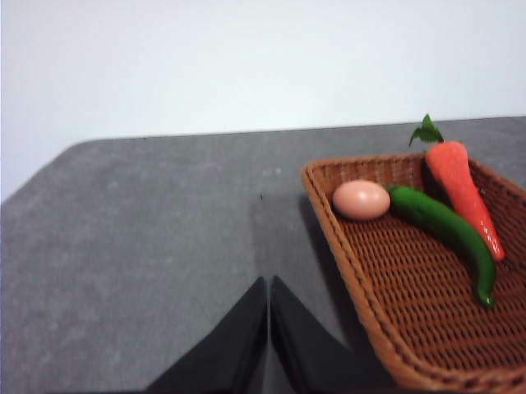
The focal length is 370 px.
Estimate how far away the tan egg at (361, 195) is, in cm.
39.6
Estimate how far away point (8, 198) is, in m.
0.514
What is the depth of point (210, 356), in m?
0.076
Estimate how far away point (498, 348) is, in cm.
25.9
